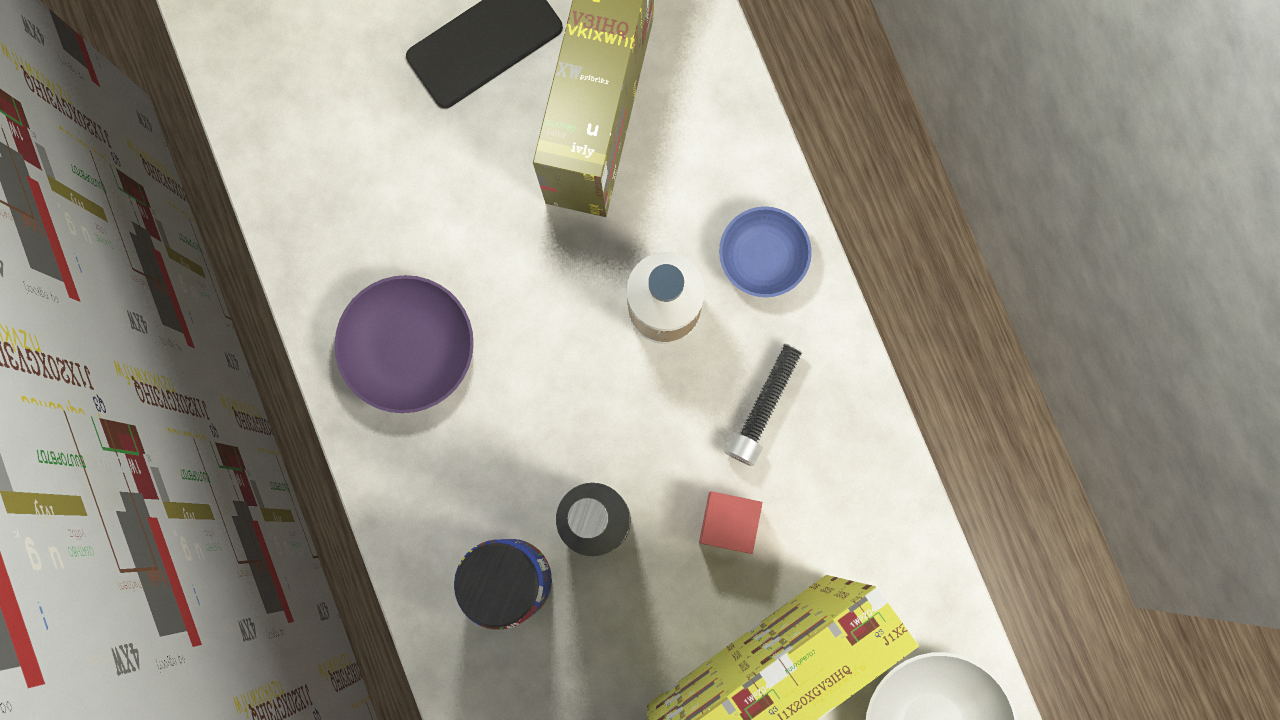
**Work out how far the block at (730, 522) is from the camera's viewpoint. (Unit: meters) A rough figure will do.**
About 1.3 meters.

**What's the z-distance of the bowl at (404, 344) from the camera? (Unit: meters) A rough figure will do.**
Approximately 1.3 meters.

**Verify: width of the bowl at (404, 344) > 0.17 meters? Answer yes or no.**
no

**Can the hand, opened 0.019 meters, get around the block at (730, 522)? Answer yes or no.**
no

